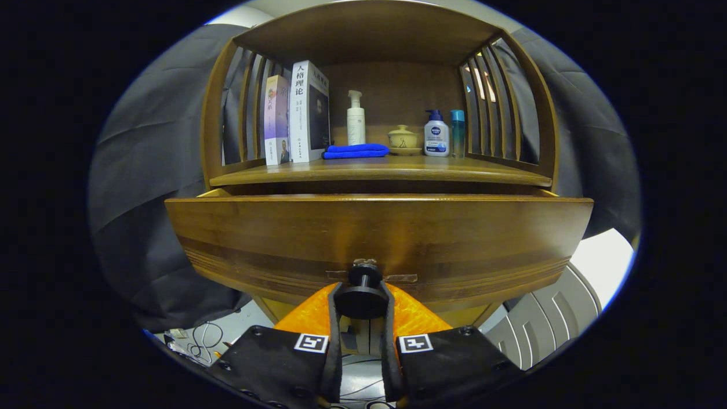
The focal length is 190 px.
<question>Do you think the spot at (x=491, y=218) or the spot at (x=313, y=147) is closer to the camera?</question>
<answer>spot at (x=491, y=218)</answer>
<question>What's the difference between how far the spot at (x=399, y=283) is and how far the round knob at pixel (x=362, y=296) is from the camera, in centimetres? Number only.</question>
<answer>3.8</answer>
<question>What's the difference between how far the spot at (x=515, y=179) is and how far the spot at (x=462, y=210) is from the camera, in centimetres? Number only.</question>
<answer>6.8</answer>
<question>Can you see whether the spot at (x=402, y=236) or the spot at (x=342, y=111) is farther from the camera?</question>
<answer>spot at (x=342, y=111)</answer>
